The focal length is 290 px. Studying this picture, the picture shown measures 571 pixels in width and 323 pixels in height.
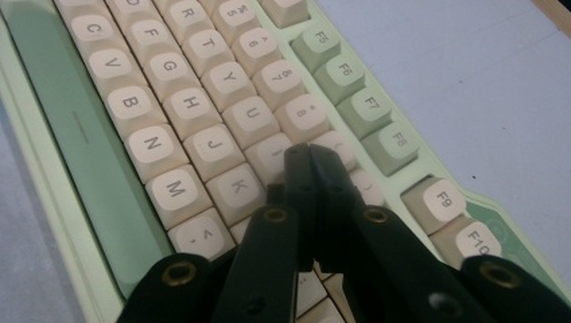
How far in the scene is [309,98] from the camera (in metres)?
0.12

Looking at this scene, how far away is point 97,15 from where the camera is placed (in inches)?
4.65

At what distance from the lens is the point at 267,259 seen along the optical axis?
0.06 meters

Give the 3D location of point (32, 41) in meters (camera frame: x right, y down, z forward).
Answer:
(-0.095, -0.046, 0.110)

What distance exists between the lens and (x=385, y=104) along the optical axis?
0.12 meters

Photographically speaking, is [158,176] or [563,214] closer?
[158,176]

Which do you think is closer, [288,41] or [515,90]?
[288,41]

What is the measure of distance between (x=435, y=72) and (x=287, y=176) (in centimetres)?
16.8

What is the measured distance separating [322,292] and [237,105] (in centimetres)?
7.3

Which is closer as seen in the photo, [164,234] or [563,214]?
[164,234]

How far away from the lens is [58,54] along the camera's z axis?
4.32 inches

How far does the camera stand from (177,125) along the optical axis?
4.33 inches

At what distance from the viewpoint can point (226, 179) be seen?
10.2 cm

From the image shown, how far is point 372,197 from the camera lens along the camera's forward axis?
106 mm

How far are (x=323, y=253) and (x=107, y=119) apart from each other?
9.1 centimetres

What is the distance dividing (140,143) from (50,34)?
60mm

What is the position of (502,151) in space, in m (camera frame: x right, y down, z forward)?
(0.138, -0.007, 0.183)

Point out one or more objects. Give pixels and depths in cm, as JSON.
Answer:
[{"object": "keyboard", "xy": [169, 121], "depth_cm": 11.4}]
